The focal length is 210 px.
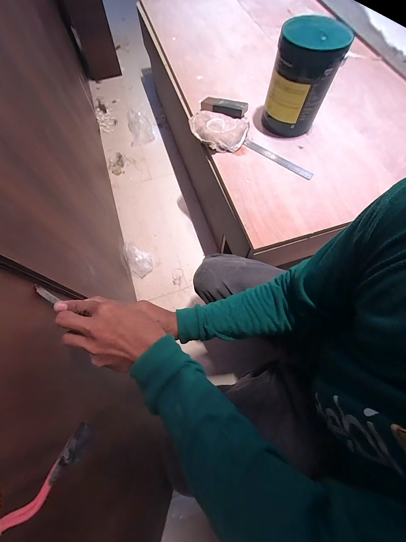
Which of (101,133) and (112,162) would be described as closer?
(112,162)

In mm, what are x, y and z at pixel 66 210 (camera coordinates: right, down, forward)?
(-301, -133, 452)

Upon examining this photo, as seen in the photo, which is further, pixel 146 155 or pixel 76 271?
pixel 146 155

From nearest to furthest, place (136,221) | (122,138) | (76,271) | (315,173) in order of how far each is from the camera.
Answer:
(76,271) → (315,173) → (136,221) → (122,138)

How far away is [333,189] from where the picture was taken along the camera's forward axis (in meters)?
0.558

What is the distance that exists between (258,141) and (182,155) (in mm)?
512

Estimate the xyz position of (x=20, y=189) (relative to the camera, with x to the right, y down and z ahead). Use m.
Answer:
(-0.280, -0.125, 0.317)

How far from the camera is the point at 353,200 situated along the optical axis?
0.540 m

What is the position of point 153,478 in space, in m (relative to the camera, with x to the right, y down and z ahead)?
(-0.084, 0.349, 0.348)

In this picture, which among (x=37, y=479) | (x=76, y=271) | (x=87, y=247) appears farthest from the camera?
(x=87, y=247)

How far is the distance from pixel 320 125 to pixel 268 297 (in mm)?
614

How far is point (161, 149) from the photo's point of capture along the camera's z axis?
1137 millimetres

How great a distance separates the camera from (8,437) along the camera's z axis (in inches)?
7.18

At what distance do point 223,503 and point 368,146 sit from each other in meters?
0.888

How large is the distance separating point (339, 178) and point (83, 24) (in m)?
1.539

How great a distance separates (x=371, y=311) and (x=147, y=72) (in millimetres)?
1822

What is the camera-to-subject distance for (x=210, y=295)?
0.506m

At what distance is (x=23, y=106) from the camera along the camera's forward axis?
428 mm

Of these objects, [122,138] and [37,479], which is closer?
[37,479]

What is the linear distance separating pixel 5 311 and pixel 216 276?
36.6 cm

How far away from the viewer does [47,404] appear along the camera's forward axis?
230 millimetres

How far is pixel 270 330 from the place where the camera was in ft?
1.253

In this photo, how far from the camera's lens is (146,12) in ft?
3.301
